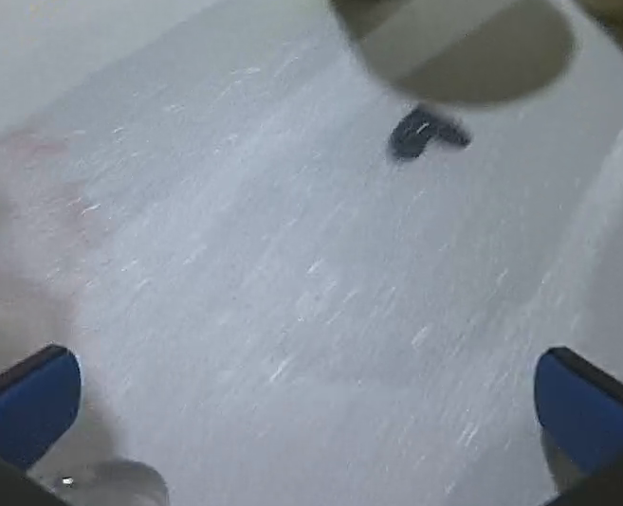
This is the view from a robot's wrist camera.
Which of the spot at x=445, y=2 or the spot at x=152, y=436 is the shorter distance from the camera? spot at x=152, y=436
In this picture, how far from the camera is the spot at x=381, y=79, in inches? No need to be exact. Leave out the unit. 10
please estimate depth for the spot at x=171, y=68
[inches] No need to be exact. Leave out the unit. 10
